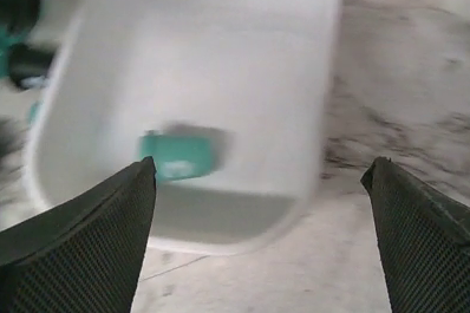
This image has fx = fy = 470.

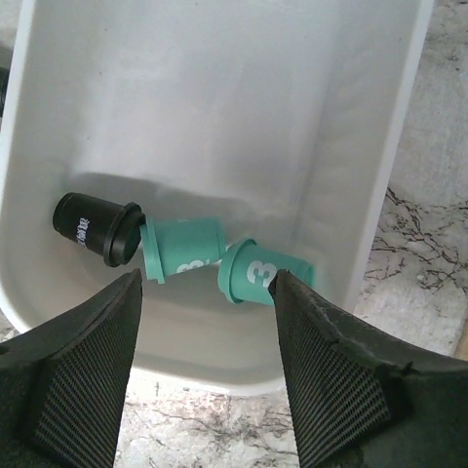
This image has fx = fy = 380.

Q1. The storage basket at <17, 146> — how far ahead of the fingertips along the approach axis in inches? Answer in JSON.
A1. {"value_in": 2.1}

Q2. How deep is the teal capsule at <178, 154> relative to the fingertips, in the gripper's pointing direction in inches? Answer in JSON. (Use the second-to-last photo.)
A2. {"value_in": 3.2}

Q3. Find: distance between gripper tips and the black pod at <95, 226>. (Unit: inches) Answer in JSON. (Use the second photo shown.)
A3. {"value_in": 2.9}

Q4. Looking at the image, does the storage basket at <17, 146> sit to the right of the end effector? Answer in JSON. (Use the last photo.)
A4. {"value": false}

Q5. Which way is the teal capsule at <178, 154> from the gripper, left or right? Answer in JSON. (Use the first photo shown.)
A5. {"value": "left"}

